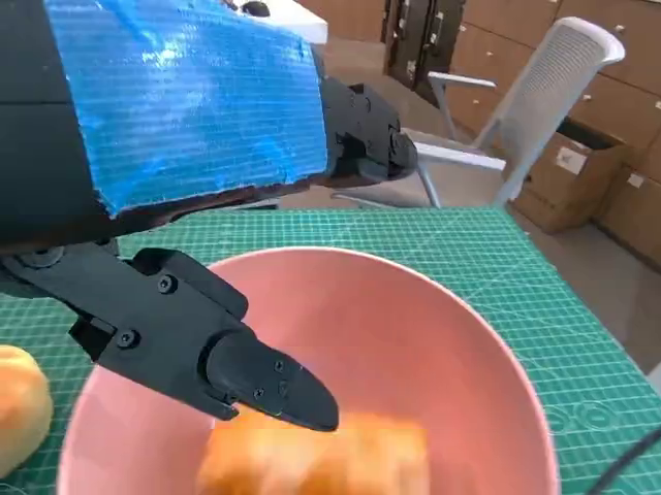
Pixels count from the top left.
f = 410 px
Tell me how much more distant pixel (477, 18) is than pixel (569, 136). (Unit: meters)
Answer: 0.67 m behind.
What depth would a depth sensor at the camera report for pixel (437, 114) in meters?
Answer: Somewhere near 2.65 m.
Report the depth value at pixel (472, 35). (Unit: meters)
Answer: Around 2.28 m.
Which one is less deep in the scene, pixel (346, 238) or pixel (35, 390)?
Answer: I'd say pixel (35, 390).
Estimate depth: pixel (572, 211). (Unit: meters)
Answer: Around 1.67 m.
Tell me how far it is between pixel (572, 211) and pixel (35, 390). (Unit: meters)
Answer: Roughly 1.88 m in a straight line.
